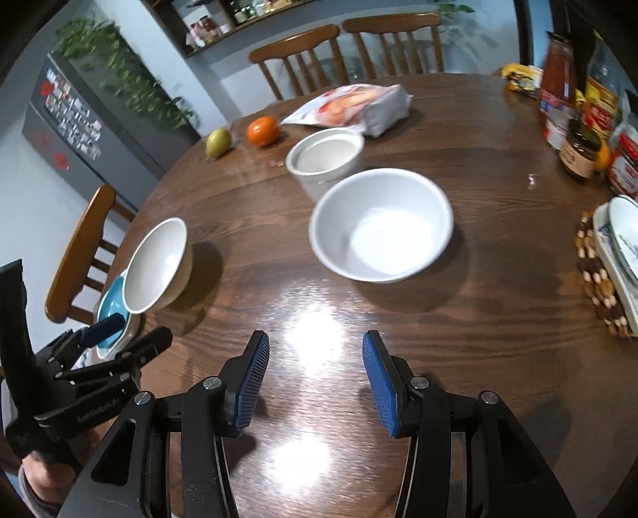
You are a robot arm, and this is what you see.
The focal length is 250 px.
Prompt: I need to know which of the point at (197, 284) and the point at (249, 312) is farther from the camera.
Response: The point at (197, 284) is deeper.

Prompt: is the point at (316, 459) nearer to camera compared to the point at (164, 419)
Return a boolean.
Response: false

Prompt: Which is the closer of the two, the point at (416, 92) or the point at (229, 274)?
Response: The point at (229, 274), it seems.

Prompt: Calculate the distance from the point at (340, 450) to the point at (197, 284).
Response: Best guess: 259 mm.

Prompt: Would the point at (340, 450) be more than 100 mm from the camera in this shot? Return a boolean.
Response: true

